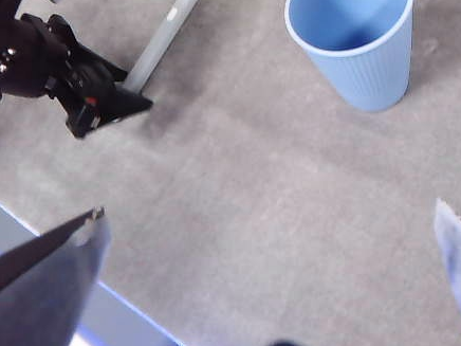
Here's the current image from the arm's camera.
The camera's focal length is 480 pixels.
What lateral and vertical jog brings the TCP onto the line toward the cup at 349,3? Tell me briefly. Just 2.1 in right and 1.3 in up.
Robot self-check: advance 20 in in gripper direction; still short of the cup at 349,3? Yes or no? No.
